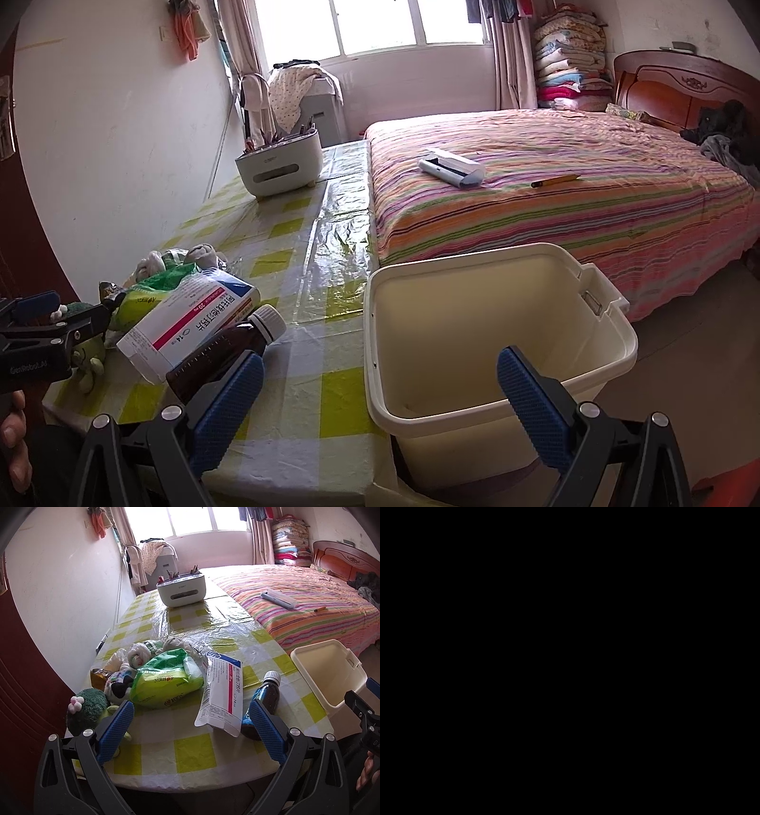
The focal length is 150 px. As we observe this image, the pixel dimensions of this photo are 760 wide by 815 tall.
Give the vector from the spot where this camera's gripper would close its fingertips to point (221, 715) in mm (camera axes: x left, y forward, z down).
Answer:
(-36, 30, 27)

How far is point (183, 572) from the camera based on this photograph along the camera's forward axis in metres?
2.41

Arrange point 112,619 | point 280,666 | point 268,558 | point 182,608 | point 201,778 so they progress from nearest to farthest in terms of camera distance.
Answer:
point 201,778, point 280,666, point 182,608, point 112,619, point 268,558

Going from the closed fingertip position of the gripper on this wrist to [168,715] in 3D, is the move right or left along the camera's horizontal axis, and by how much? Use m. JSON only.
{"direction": "left", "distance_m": 0.039}

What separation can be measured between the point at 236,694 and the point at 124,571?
5.756 ft

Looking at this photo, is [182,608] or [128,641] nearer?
[128,641]

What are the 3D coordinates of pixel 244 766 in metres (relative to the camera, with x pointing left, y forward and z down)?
(-0.073, 0.153, 0.143)

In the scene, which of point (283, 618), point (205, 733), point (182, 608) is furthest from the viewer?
point (182, 608)

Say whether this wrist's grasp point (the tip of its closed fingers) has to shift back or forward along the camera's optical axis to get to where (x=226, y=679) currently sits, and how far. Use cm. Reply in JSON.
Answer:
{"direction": "forward", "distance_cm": 8.5}

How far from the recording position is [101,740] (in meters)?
0.06

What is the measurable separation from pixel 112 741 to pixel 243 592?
2.388 ft

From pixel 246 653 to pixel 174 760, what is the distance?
10.27 inches

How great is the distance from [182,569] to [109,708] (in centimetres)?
283.4

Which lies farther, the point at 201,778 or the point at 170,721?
the point at 170,721

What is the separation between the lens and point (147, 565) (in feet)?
5.61

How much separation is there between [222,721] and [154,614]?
568 mm

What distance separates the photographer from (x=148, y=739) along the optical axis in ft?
0.70

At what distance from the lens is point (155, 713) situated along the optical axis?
25.1 cm

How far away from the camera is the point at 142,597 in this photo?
939 mm

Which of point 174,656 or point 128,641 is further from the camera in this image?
point 128,641

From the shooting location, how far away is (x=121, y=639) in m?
0.51

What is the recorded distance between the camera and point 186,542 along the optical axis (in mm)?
2021

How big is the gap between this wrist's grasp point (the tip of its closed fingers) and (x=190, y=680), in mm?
112

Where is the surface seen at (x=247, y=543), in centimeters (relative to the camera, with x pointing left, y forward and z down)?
(-110.5, 200.1, -233.8)

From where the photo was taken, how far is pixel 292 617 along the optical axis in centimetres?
38.7

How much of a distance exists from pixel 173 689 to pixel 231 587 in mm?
698

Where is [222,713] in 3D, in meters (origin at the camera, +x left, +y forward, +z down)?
(-0.038, 0.164, 0.060)
